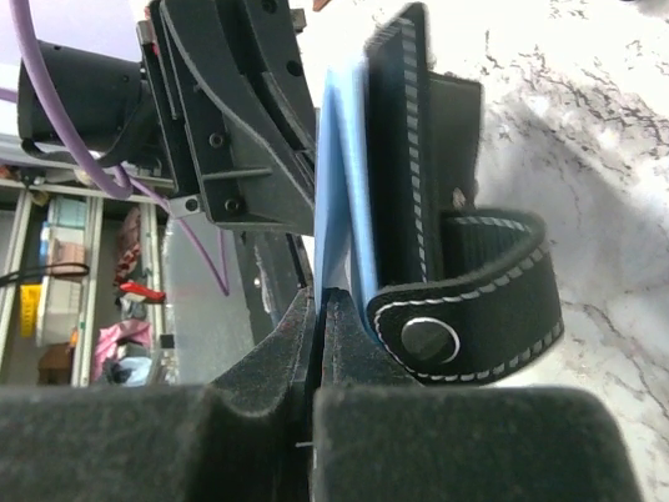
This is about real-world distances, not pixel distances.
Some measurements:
- direct distance point (323,294)–point (447,306): 3.4 centimeters
- farther one between point (201,312) and point (447,306): point (201,312)
- measured depth of point (517,334): 11.2 centimeters
- point (323,294) depth value: 12.8 centimeters
- point (660,226) distance from point (357,380): 15.1 centimeters
- deeper of point (548,16) and point (357,380): point (548,16)
